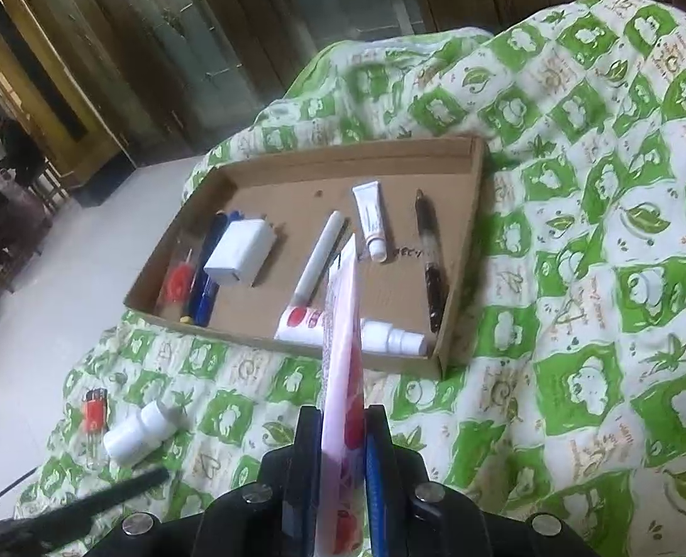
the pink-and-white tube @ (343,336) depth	4.2 in
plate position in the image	no plate in view
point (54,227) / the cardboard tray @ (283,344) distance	127.7 in
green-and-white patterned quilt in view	true
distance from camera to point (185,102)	67.7 in
